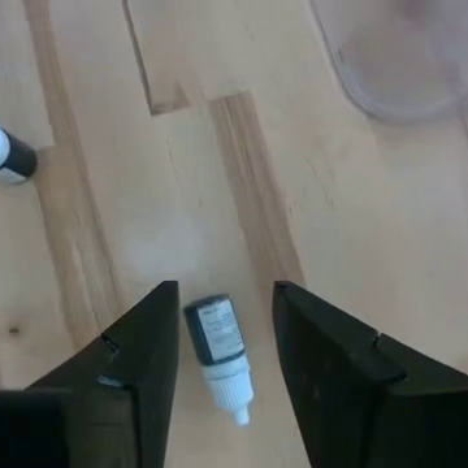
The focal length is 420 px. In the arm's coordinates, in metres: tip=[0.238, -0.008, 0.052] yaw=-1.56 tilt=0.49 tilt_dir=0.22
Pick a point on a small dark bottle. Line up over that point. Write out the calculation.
Small dark bottle: at (216, 334)
Going straight down, the gripper lands at: (237, 296)
Gap right in the picture ≈ -0.008 m
Gap up in the picture ≈ -0.014 m
Picture right, in the arm's axes = (cos(yaw), sin(yaw)) = (cos(-1.56), sin(-1.56)) = (0.011, -1.000)
Picture up, in the arm's axes = (-sin(yaw), cos(yaw)) = (1.000, 0.011)
Move = gap right * picture right + gap up * picture up = -0.008 * (0.011, -1.000) + (-0.014) * (1.000, 0.011) = (-0.014, 0.008) m
New position = tip + move = (0.238, -0.008) + (-0.014, 0.008) = (0.224, 0.000) m
Distance to move = sqrt((-0.014)^2 + 0.008^2) = 0.016 m
Lined up to begin with (within 0.02 m)? 0.016 < 0.02, so yes
